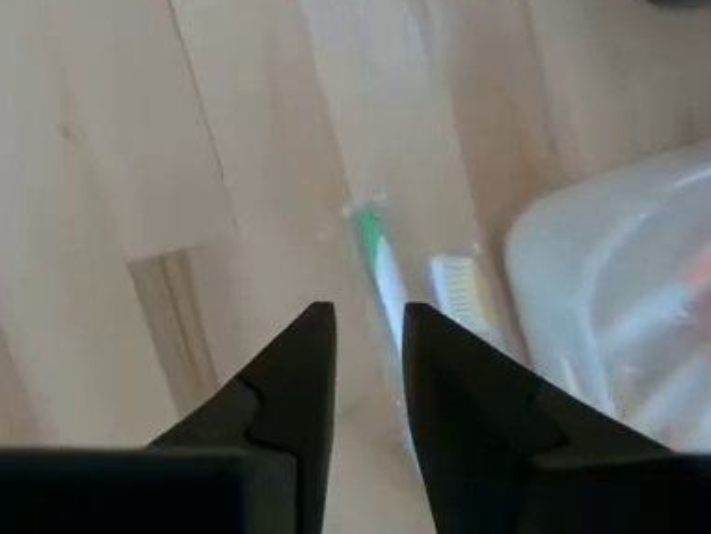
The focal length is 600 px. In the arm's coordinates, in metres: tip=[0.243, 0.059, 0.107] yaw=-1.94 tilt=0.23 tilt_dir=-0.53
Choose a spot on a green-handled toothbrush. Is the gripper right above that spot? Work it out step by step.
Green-handled toothbrush: at (373, 250)
Where the gripper would land: (330, 233)
Gap right in the image ≈ 0.016 m
Gap up in the image ≈ -0.007 m
Image right, in the arm's axes = (cos(yaw), sin(yaw)) = (cos(-1.94), sin(-1.94)) = (-0.361, -0.933)
Image up, in the arm's axes = (-sin(yaw), cos(yaw)) = (0.933, -0.361)
Move = gap right × image right + gap up × image up = 0.016 × (-0.361, -0.933) + (-0.007) × (0.933, -0.361) = (-0.012, -0.012) m
New position = tip + move = (0.243, 0.059) + (-0.012, -0.012) = (0.231, 0.047) m
Distance to move = √((-0.012)² + (-0.012)²) = 0.017 m
Lined up (within 0.02 m)? 0.017 < 0.02, so yes
